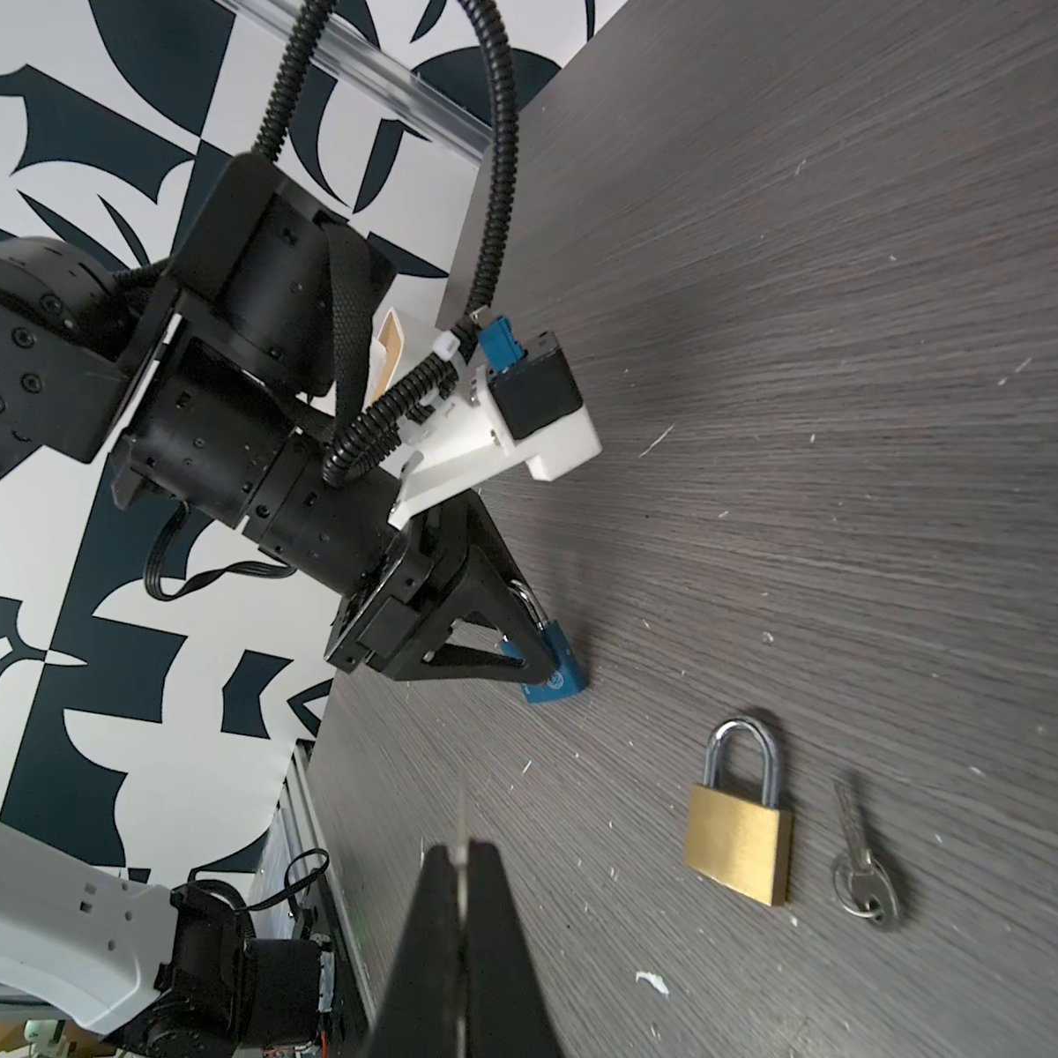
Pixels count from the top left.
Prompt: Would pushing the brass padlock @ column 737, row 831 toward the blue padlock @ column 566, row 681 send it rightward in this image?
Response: No.

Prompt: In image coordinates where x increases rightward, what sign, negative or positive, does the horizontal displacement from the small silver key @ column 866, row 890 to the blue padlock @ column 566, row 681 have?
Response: Negative.

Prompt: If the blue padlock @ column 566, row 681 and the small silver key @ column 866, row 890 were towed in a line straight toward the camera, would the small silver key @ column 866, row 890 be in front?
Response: Yes.

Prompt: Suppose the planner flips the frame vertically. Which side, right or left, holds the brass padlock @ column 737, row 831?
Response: Right.

